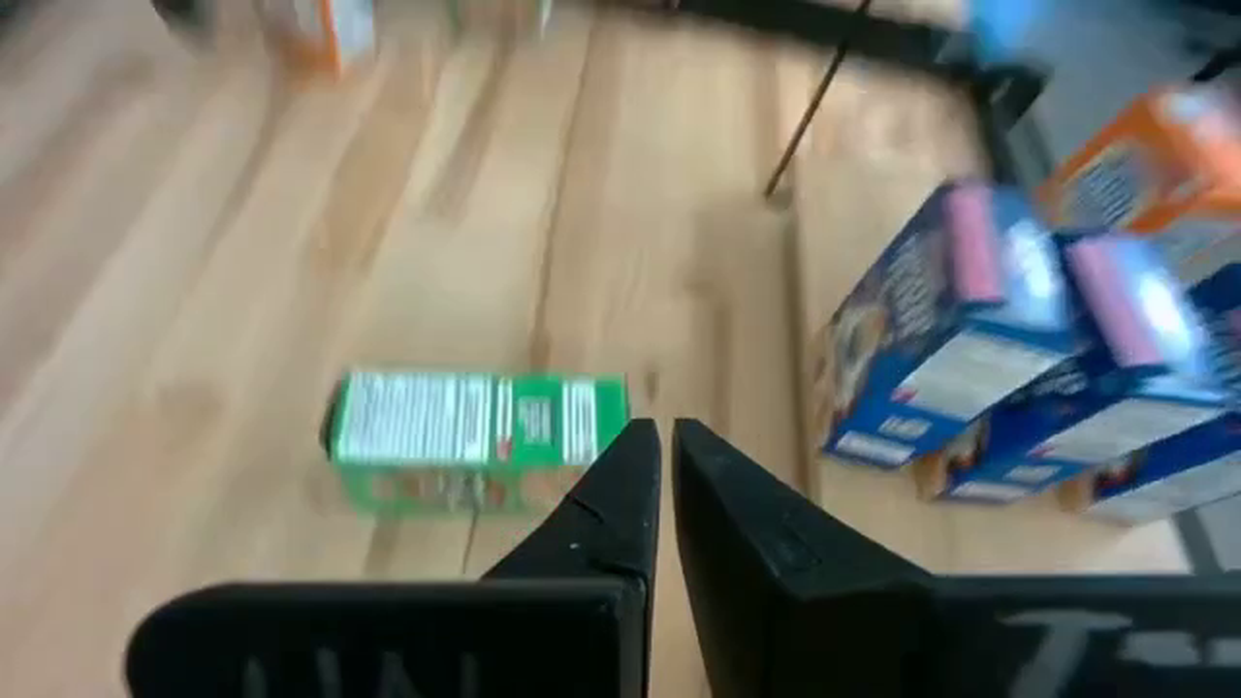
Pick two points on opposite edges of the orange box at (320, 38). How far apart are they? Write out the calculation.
Physical size ≈ 7.1 cm
Edges: (274, 38), (375, 38)
Apparent size = 375 - 274 = 101 px
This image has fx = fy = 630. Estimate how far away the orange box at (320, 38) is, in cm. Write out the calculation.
Distance from the camera = focal length * physical size / apparent size = 630 * 7.1 / 101 = 44.3 cm
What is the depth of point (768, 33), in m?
0.569
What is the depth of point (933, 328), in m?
0.223
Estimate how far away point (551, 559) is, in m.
0.061
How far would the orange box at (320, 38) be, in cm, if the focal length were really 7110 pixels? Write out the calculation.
Distance from the camera = focal length * physical size / apparent size = 7110 * 7.1 / 101 = 499.8 cm
